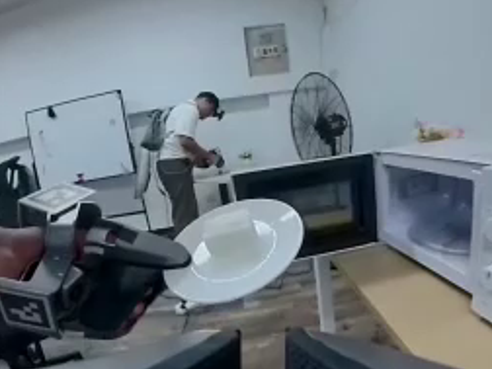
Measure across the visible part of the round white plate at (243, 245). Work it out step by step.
Real size ≈ 15.3 cm
Edges: (167, 280), (301, 221)
Size in pixels = √((301 − 167)² + (280 − 221)²) = 146 px
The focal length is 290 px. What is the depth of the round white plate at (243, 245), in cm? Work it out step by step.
Depth = focal length × real size / size in pixels = 290 × 15.3 / 146 = 30.4 cm
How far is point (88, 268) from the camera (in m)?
0.26
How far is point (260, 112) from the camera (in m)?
3.14
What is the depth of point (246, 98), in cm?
309.6
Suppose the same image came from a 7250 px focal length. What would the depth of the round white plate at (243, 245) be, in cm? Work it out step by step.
Depth = focal length × real size / size in pixels = 7250 × 15.3 / 146 = 759.8 cm
